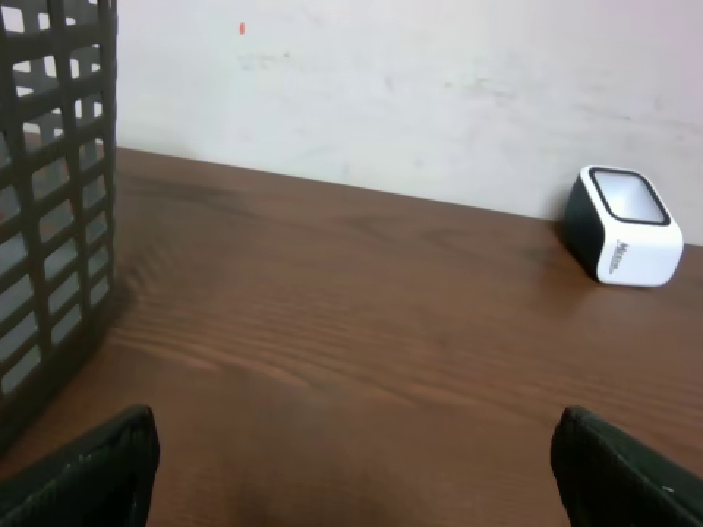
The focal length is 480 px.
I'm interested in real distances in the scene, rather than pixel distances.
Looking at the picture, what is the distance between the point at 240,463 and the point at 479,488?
0.442 ft

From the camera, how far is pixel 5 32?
168 millimetres

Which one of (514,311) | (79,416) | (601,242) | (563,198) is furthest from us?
(563,198)

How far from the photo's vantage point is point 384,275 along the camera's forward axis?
17.25 inches

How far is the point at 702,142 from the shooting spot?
0.551 metres

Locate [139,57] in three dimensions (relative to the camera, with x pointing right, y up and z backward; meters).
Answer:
(-0.249, 0.242, -0.557)

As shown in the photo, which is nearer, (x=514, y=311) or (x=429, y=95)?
(x=514, y=311)

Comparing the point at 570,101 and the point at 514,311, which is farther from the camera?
the point at 570,101

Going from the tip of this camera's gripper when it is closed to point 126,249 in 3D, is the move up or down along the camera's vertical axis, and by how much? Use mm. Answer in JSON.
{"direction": "up", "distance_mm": 46}

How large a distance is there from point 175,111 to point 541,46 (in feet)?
1.421

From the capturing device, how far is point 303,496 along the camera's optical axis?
248mm

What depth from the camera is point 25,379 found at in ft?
0.750

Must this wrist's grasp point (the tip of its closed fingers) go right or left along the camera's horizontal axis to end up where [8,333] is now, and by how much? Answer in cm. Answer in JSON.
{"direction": "left", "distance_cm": 14.8}

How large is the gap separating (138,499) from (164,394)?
0.216m

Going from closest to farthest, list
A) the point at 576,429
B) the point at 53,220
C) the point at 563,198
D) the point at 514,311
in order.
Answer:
the point at 576,429, the point at 53,220, the point at 514,311, the point at 563,198

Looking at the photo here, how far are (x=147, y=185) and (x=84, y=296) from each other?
0.284 m

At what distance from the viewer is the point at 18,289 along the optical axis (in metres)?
0.214

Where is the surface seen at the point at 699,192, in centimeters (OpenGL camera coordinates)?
(43.0, 8.8, -58.1)

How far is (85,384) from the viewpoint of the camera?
283 mm

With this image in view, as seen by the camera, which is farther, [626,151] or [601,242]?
[626,151]

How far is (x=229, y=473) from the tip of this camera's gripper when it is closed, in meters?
0.186

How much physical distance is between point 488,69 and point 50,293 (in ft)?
1.593

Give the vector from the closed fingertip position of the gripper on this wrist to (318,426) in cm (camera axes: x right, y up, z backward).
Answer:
(-1.9, -6.5, -19.1)

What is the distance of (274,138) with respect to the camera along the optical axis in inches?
23.31

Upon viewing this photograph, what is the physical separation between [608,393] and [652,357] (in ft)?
0.257

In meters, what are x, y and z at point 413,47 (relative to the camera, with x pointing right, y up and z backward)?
(0.069, 0.240, -0.528)

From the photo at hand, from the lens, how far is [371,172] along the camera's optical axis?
0.603 metres
